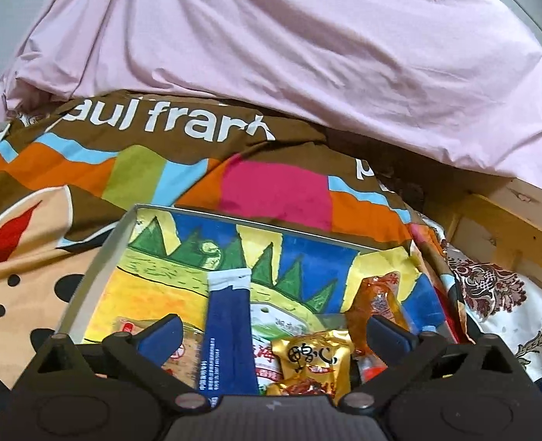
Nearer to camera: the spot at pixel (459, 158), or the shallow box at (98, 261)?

the shallow box at (98, 261)

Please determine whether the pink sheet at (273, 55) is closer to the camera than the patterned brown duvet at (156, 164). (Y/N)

N

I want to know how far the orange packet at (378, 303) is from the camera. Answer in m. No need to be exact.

approximately 0.21 metres

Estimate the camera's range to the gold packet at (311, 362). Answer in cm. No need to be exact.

approximately 18 centimetres

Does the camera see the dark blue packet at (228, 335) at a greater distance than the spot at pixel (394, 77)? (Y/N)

N

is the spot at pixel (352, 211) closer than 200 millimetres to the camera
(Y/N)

N

